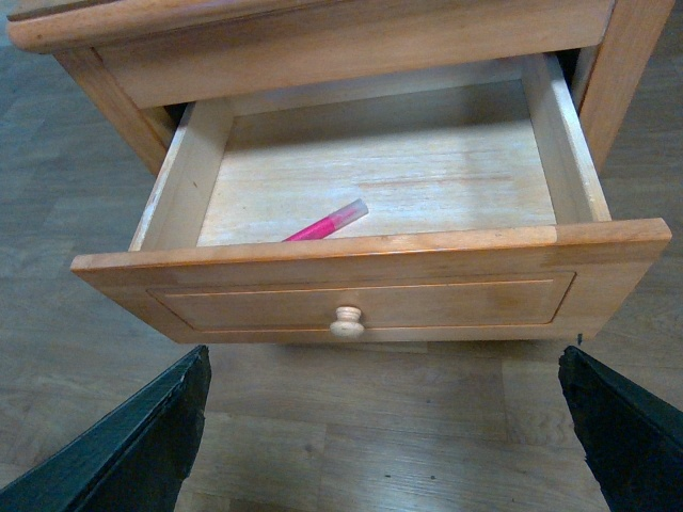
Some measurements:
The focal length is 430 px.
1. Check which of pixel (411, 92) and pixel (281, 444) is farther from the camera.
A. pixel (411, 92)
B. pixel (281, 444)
B
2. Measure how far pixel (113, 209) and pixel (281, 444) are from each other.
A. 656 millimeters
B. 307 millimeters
A
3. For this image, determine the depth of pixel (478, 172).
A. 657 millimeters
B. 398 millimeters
B
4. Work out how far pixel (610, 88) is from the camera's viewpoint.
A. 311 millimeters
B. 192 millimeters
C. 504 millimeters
A
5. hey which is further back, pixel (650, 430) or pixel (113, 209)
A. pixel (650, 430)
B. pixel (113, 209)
B
